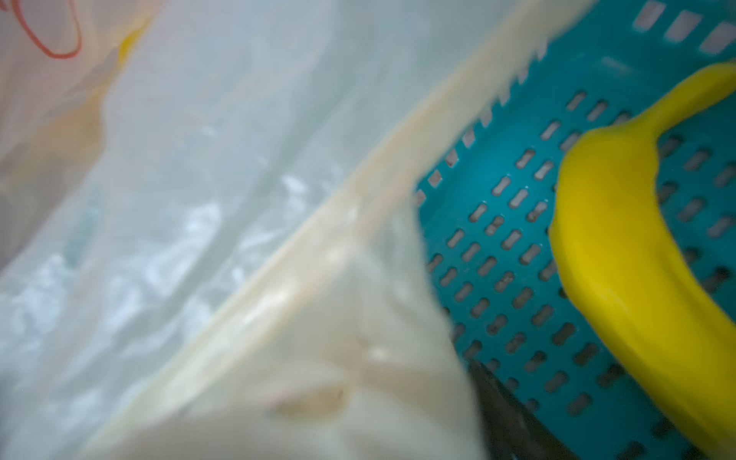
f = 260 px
Q1. Does the teal basket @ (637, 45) lie left or right of the jaws?
A1. Right.

Q2. Along the direction of approach, how far does the teal basket lie ahead of the tips?
A2. Estimated 5.6 cm.

Q3. Tell me the up/down offset of the teal basket relative to the end effector's line of sight in the wrist image.
A3. Jog 10.2 cm up.

